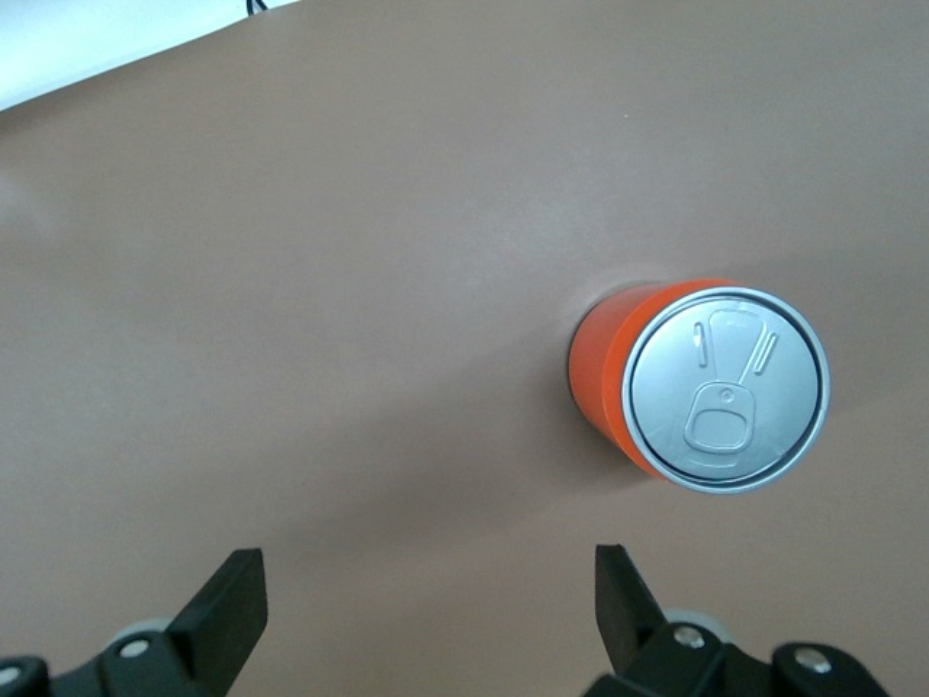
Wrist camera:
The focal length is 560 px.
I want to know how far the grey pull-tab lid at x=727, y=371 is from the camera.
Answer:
Approx. 44cm.
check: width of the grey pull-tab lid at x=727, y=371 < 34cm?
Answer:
Yes.
